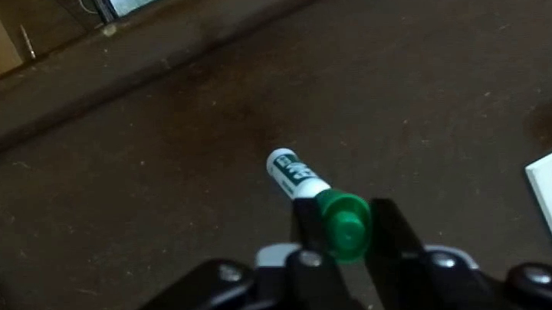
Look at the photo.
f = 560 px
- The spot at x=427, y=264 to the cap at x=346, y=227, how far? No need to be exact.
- 4 centimetres
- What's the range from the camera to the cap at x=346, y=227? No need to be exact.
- 16 centimetres
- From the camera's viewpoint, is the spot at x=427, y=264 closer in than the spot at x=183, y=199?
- yes
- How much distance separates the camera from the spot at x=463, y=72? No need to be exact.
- 32 centimetres
